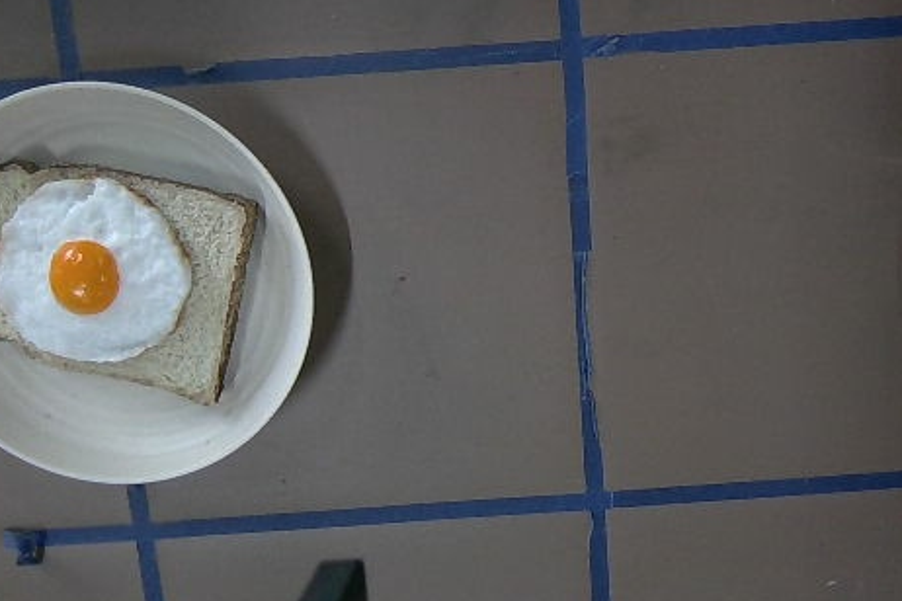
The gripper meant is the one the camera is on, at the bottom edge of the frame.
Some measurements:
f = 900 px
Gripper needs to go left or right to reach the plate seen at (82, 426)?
Easy: left.

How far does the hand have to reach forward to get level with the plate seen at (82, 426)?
It's 301 mm.

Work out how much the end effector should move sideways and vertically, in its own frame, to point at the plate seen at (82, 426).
Shift 264 mm to the left and 61 mm down.

